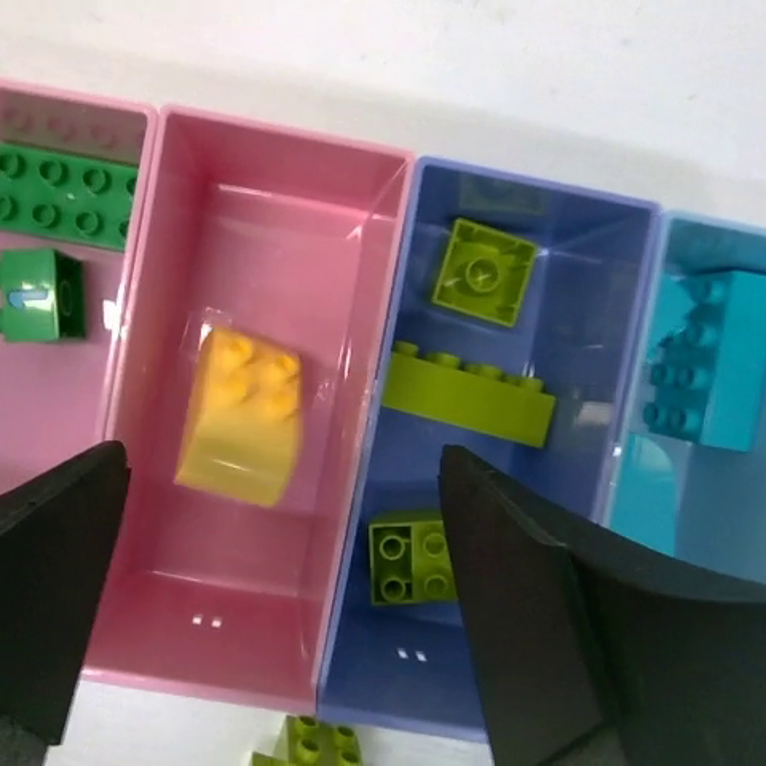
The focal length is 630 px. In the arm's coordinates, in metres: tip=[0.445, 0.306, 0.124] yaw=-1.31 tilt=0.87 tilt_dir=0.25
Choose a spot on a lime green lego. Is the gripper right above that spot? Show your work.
Lime green lego: at (484, 278)
Spot straight below the gripper: (284, 438)
Gap right in the picture ≈ 0.072 m
Gap up in the picture ≈ 0.056 m
Picture right, in the arm's axes = (cos(yaw), sin(yaw)) = (cos(-1.31), sin(-1.31)) = (0.258, -0.966)
Picture up, in the arm's axes = (-sin(yaw), cos(yaw)) = (0.966, 0.258)
Move = gap right × picture right + gap up × picture up = 0.072 × (0.258, -0.966) + 0.056 × (0.966, 0.258) = (0.073, -0.055) m
Target = tip + move = (0.445, 0.306) + (0.073, -0.055) = (0.518, 0.251) m
Length of the move = √(0.073² + (-0.055)²) = 0.091 m
Lined up (within 0.02 m)? 0.091 ≥ 0.02, so no
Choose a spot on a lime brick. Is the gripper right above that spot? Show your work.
Lime brick: at (484, 399)
Spot straight below the gripper: (284, 438)
Gap right in the picture ≈ 0.069 m
Gap up in the picture ≈ 0.013 m
Picture right, in the arm's axes = (cos(yaw), sin(yaw)) = (cos(-1.31), sin(-1.31)) = (0.258, -0.966)
Picture up, in the arm's axes = (-sin(yaw), cos(yaw)) = (0.966, 0.258)
Move = gap right × picture right + gap up × picture up = 0.069 × (0.258, -0.966) + 0.013 × (0.966, 0.258) = (0.030, -0.063) m
Target = tip + move = (0.445, 0.306) + (0.030, -0.063) = (0.475, 0.243) m
Length of the move = √(0.030² + (-0.063)²) = 0.070 m
Lined up (within 0.02 m)? 0.070 ≥ 0.02, so no
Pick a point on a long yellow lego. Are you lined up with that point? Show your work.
Long yellow lego: at (243, 426)
Spot straight below the gripper: (284, 438)
Gap right in the picture ≈ -0.013 m
Gap up in the picture ≈ 0.005 m
Picture right, in the arm's axes = (cos(yaw), sin(yaw)) = (cos(-1.31), sin(-1.31)) = (0.258, -0.966)
Picture up, in the arm's axes = (-sin(yaw), cos(yaw)) = (0.966, 0.258)
Move = gap right × picture right + gap up × picture up = -0.013 × (0.258, -0.966) + 0.005 × (0.966, 0.258) = (0.001, 0.014) m
Target = tip + move = (0.445, 0.306) + (0.001, 0.014) = (0.446, 0.320) m
Length of the move = √(0.001² + 0.014²) = 0.014 m
Lined up (within 0.02 m)? 0.014 < 0.02, so yes
